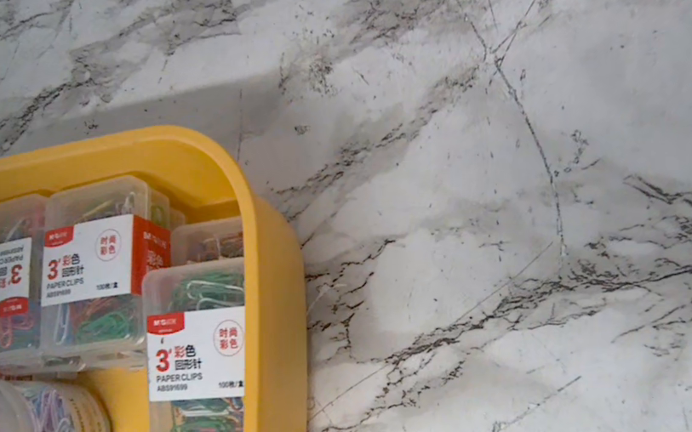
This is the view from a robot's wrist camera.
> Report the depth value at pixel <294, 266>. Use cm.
about 25.6 cm
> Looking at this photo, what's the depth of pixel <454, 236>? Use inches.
about 10.1 in
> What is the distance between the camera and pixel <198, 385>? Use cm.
about 22.9 cm
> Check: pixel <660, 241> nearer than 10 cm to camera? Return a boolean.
false
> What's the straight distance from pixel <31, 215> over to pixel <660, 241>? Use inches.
about 11.0 in
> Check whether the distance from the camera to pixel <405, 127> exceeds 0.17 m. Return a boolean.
true
